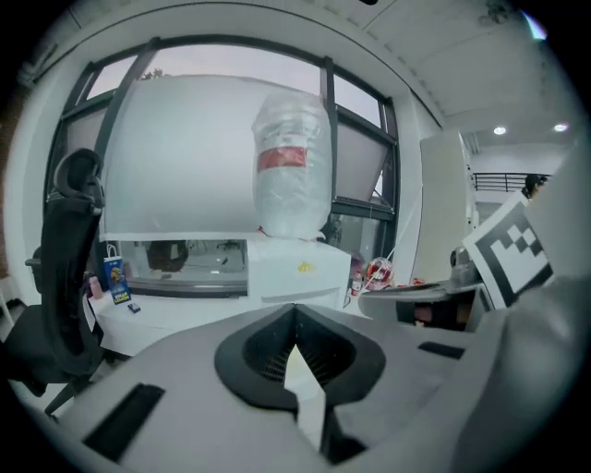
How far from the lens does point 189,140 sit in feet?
2.148

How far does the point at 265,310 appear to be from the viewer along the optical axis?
0.094 m

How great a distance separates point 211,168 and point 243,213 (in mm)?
358

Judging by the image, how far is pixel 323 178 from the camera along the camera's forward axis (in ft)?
1.256

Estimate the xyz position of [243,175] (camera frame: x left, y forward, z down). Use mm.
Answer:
(333, 824, -391)

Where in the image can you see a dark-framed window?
(185, 148)

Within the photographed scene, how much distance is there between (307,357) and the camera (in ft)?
0.282

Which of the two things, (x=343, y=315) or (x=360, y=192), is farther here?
(x=360, y=192)

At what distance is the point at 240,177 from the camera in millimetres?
819

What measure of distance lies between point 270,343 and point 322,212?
1.240 ft

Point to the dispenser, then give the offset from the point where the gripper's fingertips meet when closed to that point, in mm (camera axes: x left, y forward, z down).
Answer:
(296, 268), offset (4, 229, 25)

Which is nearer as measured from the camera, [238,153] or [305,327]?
[305,327]

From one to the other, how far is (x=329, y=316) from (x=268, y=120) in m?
0.468

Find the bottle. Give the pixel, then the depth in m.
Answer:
(290,170), 0.340 m

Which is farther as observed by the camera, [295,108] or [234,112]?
[234,112]

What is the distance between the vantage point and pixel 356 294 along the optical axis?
36.51 inches

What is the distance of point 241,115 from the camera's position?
730 millimetres

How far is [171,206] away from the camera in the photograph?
69.6 centimetres

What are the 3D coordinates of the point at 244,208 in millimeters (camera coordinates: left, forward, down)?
(330, 864, -185)

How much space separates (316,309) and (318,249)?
0.969ft
